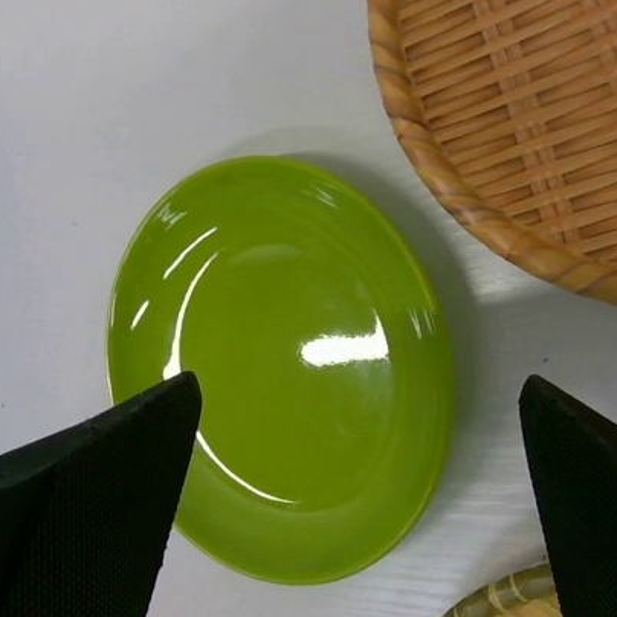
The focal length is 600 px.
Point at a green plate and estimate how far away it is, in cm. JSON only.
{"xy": [268, 283], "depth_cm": 21.9}
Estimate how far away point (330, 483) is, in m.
0.213
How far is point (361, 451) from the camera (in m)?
0.205
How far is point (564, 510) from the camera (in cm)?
11.3
